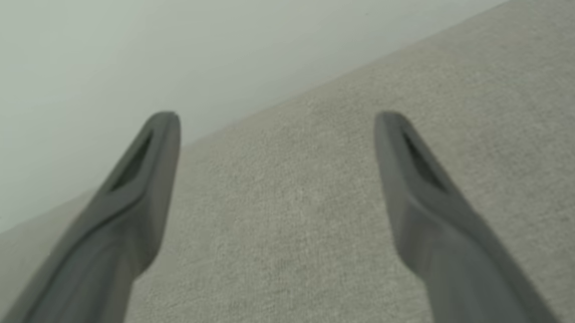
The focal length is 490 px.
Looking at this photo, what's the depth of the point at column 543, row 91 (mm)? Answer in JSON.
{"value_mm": 313}
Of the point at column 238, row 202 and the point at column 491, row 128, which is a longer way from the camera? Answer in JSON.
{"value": "point at column 238, row 202"}
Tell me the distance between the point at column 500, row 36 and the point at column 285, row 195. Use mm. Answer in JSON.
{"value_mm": 217}
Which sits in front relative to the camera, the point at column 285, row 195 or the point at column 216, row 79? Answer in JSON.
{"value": "point at column 285, row 195"}
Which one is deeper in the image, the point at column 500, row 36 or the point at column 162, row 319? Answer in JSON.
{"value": "point at column 500, row 36"}
